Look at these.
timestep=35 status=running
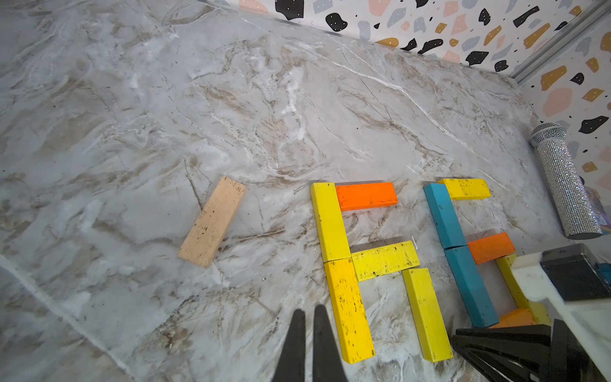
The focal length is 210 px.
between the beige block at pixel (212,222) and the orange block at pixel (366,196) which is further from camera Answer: orange block
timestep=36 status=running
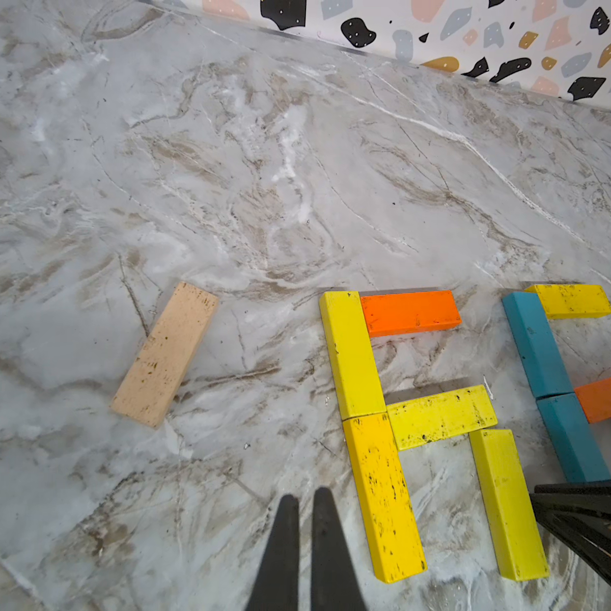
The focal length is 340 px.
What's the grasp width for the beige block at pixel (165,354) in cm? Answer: 3.0
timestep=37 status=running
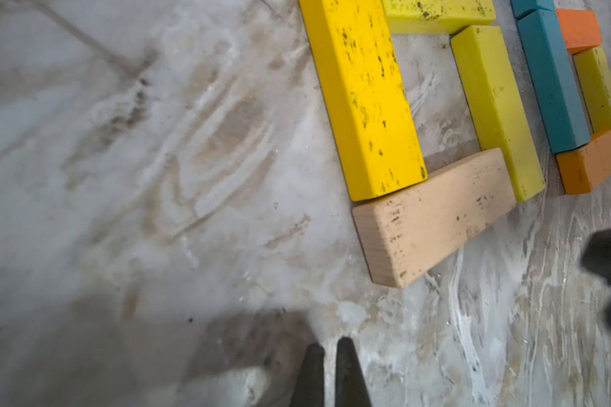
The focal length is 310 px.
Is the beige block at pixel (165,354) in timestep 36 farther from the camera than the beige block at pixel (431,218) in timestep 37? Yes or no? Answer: yes
